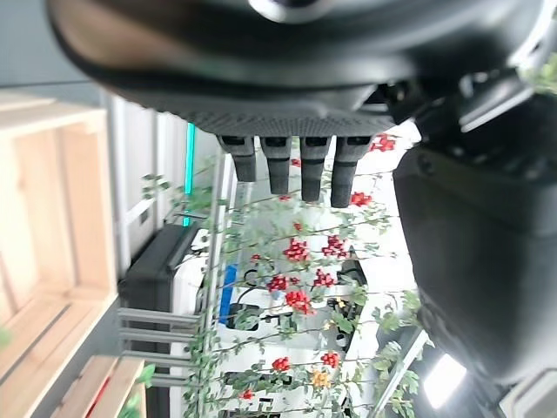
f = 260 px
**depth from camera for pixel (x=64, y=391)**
61.8 centimeters

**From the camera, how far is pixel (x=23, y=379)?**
36.8 centimeters

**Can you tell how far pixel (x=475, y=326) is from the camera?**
8.1 centimeters

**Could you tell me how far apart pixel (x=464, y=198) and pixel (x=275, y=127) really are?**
5.1 centimeters

